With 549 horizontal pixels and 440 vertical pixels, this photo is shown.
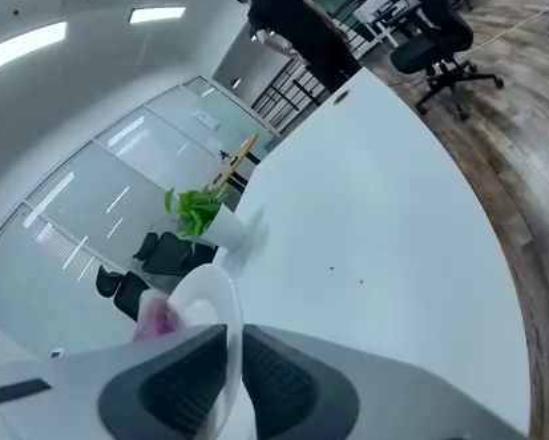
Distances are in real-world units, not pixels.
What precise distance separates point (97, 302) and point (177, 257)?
0.979m

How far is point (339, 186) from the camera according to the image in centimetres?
32.5

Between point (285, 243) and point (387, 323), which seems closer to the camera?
point (387, 323)

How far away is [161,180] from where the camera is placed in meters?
2.371

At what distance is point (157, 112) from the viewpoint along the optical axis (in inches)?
107.41

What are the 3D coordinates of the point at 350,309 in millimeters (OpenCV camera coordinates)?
(77, 86, 187)

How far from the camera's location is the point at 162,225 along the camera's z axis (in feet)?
7.086

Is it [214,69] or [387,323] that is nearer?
[387,323]

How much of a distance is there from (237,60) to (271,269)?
195.50 inches

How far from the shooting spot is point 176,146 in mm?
2718

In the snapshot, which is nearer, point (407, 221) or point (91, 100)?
point (407, 221)

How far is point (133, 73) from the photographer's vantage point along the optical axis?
259.9 centimetres

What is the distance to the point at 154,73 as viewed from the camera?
2931mm

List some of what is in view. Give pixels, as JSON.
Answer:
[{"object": "plate", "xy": [212, 295]}, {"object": "eggplant", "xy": [157, 318]}]

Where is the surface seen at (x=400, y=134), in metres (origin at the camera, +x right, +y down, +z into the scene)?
(0.187, -0.124, 0.270)

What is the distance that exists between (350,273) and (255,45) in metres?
5.013

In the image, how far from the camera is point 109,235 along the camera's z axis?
1711 mm

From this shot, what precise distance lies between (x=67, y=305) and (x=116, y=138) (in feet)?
7.170
